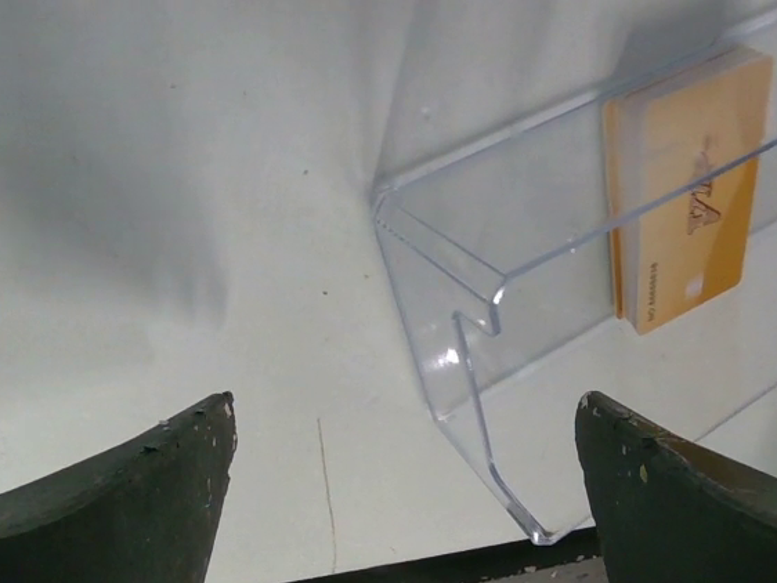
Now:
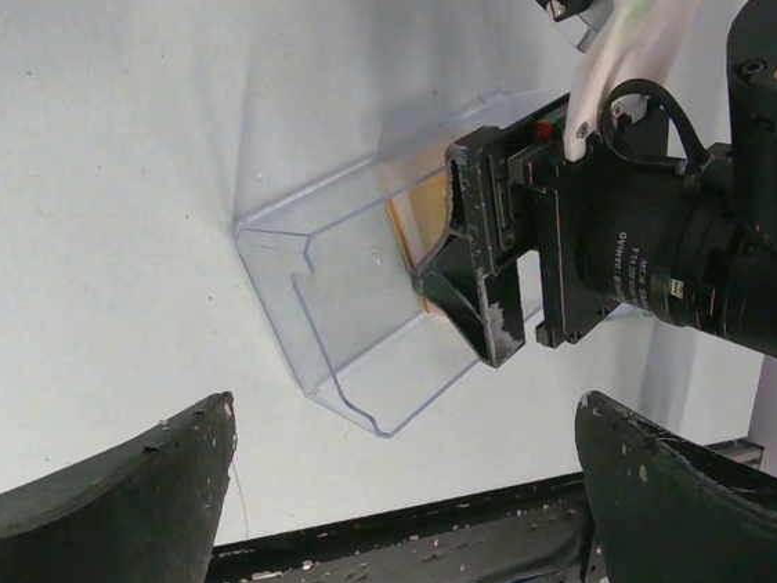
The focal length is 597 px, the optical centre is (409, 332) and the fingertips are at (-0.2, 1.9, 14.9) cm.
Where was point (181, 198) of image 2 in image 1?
[302, 142]
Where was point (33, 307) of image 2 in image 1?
[67, 301]
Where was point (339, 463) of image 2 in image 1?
[460, 494]
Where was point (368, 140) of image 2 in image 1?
[602, 58]
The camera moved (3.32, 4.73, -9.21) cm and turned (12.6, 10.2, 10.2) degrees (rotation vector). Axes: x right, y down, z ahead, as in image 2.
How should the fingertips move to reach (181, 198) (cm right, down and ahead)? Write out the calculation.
In image 1: (302, 142)
Lens distortion: small
Corrected for the turn = (302, 142) rotated by (-12.6, -10.2, -10.2) degrees = (173, 304)
Shift in y = 304 - 198 = 106 px
Pixels from centre = 304 - 332 = -28 px
Depth = (focal length × move down - pixels from centre × move ahead) / shift = (597 × 4.73 - (-28) × (-9.21)) / 106 = (2823.81 - 257.88) / 106 = 2565.93 / 106 = 24.2 cm
Right of the camera = (x - centre x) × depth / focal length = (181 - 409) × 24.2 / 597 = -9.2 cm
Down from the camera = (y - centre y) × depth / focal length = (198 - 332) × 24.2 / 597 = -5.4 cm
From the fingertips = (right, down, depth) - fingertips = (-9.2, -5.4, 24.2) - (-0.2, 1.9, 14.9) = (-9.0, -7.3, 9.3) cm
Between the fingers? no
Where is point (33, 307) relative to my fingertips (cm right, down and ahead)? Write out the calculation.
In image 1: (67, 301)
Lens distortion: small
Corrected for the turn = (67, 301) rotated by (-12.6, -10.2, -10.2) degrees = (-91, 520)
Shift in y = 520 - 307 = 213 px
Pixels from centre = 520 - 332 = 188 px
Depth = (focal length × move down - pixels from centre × move ahead) / shift = (597 × 4.73 - 188 × (-9.21)) / 213 = (2823.81 - (-1731.48)) / 213 = 4555.29 / 213 = 21.4 cm
Right of the camera = (x - centre x) × depth / focal length = (33 - 409) × 21.4 / 597 = -13.5 cm
Down from the camera = (y - centre y) × depth / focal length = (307 - 332) × 21.4 / 597 = -0.9 cm
From the fingertips = (right, down, depth) - fingertips = (-13.5, -0.9, 21.4) - (-0.2, 1.9, 14.9) = (-13.3, -2.8, 6.5) cm
Between the fingers? no
